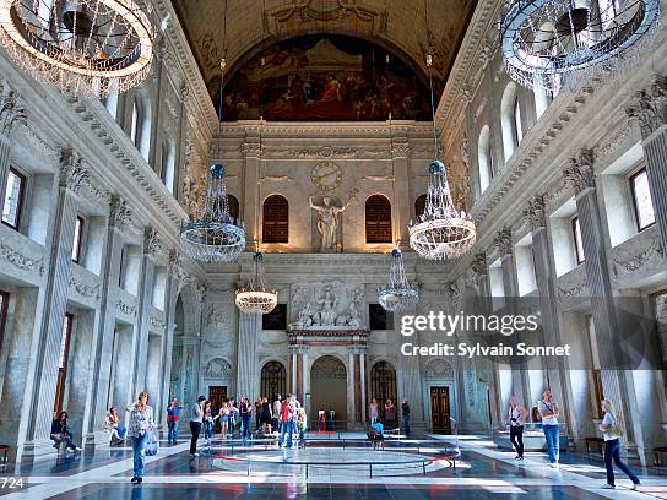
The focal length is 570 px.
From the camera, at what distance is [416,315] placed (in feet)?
73.2

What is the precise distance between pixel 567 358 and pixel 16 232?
37.6ft

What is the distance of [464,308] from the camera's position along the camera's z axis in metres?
20.6

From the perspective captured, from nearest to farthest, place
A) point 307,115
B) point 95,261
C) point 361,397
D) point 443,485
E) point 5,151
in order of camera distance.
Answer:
point 443,485 < point 5,151 < point 95,261 < point 361,397 < point 307,115

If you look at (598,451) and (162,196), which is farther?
(162,196)

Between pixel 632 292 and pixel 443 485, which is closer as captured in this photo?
pixel 443 485

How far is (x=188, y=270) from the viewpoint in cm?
1986

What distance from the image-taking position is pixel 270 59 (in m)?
24.8

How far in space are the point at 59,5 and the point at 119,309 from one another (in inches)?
273

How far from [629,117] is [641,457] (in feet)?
19.4

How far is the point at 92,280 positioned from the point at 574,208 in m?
10.9

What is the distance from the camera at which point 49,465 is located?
9.26 metres

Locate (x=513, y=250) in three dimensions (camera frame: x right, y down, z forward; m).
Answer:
(4.88, 0.02, 15.59)

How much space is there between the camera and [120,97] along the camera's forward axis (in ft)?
44.8

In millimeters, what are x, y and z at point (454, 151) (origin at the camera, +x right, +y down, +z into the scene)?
(4631, -3790, 21941)

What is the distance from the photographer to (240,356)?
21338mm

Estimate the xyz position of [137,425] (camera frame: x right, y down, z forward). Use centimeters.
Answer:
(-253, 227, 727)

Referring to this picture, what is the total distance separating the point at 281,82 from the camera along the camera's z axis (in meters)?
25.0

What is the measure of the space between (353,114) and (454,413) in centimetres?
1292

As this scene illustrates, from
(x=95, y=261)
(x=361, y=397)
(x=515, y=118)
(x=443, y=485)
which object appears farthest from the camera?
(x=361, y=397)

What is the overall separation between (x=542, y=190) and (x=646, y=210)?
3300mm

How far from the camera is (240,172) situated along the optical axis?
23626 millimetres
